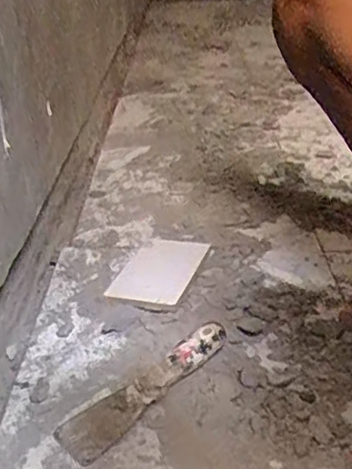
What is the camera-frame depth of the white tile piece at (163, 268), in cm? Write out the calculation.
Opposite edges: (104, 294), (210, 244)
True size across the line of sight ≈ 14.4 cm
Apparent size = sqrt((210 - 104)^2 + (294 - 244)^2) = 117 px
Focal length ≈ 580 px
Distance = focal length * true size / apparent size = 580 * 14.4 / 117 = 71.4 cm
